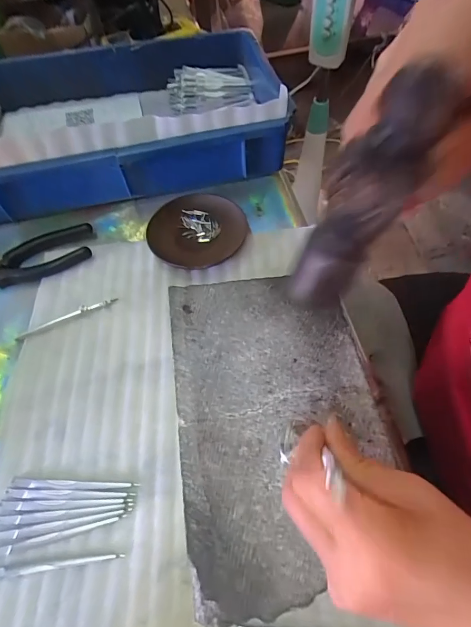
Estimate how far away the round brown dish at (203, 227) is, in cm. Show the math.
Edges: (146, 231), (249, 231)
Physical span ≈ 12.2 cm
Apparent span = 249 - 146 = 103 px
Focal length ≈ 370 px
Depth = focal length * physical span / apparent span = 370 * 12.2 / 103 = 43.8 cm
